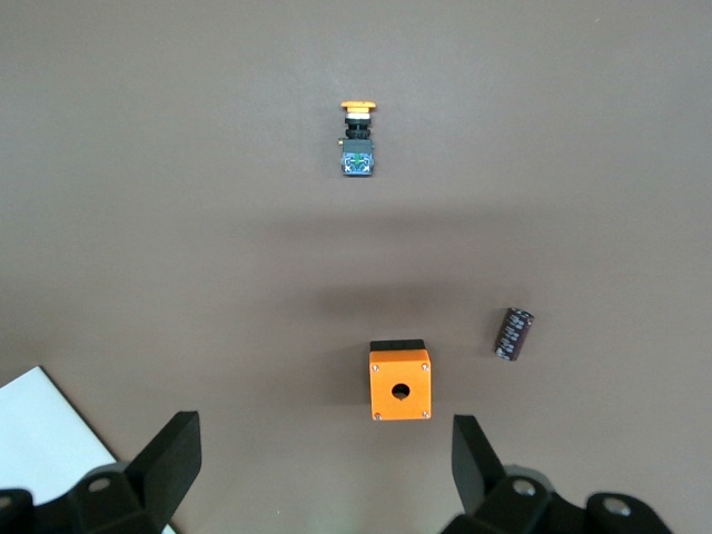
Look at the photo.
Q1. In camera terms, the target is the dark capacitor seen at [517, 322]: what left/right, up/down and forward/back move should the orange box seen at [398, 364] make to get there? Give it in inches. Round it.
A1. Right by 6 inches / up by 2 inches / forward by 1 inch

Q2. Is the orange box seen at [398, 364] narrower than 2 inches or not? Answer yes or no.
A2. No

